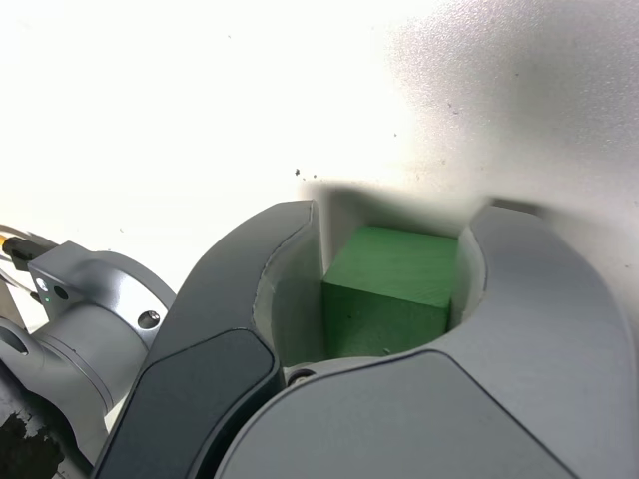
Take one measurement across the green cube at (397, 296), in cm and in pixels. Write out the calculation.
Real size ≈ 3.8 cm
Edges: (323, 289), (449, 302)
Size in the image = sqrt((449 - 323)^2 + (302 - 289)^2) = 127 px
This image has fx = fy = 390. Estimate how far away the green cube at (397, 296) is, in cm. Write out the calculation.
Distance = focal length * real size / size in the image = 390 * 3.8 / 127 = 11.7 cm
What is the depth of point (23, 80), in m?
0.20
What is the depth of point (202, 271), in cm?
9.0
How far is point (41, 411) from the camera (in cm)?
18.6
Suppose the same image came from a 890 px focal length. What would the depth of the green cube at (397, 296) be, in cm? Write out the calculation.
Distance = focal length * real size / size in the image = 890 * 3.8 / 127 = 26.6 cm
